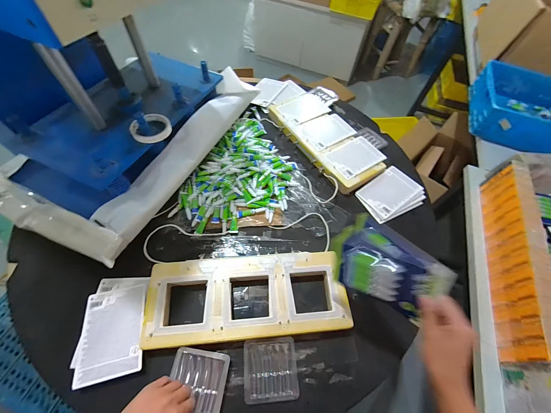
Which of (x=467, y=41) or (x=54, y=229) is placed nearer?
(x=54, y=229)

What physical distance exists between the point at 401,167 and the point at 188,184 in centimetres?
68.2

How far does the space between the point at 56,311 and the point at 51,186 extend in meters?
0.293

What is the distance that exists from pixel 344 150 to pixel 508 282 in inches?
20.38

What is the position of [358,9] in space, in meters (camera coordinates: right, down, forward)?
(0.656, -1.554, 1.875)

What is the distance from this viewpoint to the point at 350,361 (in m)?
0.486

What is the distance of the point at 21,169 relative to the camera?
577mm

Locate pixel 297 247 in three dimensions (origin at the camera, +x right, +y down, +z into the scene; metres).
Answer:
(0.056, 0.106, 0.620)

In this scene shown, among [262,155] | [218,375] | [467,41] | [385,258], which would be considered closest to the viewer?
[385,258]

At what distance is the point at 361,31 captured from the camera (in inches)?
78.25

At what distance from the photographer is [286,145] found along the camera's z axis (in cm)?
80.3

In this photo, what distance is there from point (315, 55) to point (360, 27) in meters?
0.447

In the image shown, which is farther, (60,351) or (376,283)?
(60,351)

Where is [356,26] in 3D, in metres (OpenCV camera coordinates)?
(0.670, -1.493, 1.966)

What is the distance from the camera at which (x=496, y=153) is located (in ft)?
2.584

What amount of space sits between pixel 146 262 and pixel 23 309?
10.19 inches

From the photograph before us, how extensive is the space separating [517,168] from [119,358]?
1.060 m

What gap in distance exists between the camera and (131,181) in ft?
1.894

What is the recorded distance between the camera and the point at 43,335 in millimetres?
486

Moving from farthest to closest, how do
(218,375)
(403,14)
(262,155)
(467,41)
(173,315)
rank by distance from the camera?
(403,14)
(467,41)
(262,155)
(173,315)
(218,375)

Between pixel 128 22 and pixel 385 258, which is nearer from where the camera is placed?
pixel 385 258

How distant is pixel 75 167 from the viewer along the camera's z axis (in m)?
0.521

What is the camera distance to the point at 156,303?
0.492 meters
